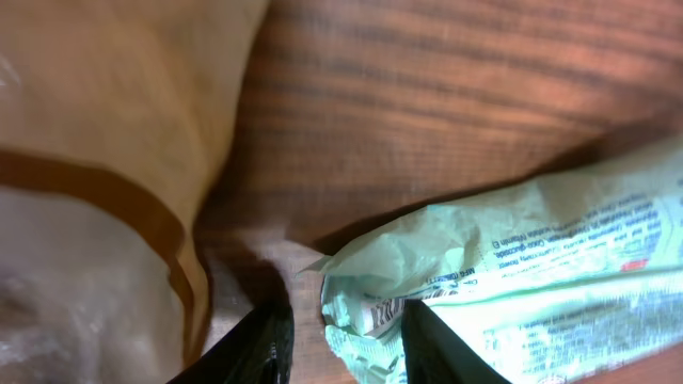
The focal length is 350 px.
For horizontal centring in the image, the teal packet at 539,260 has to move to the left.
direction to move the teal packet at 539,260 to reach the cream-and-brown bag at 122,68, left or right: left
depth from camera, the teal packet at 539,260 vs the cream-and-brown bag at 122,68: farther
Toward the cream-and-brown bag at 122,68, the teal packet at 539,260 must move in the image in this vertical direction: up.
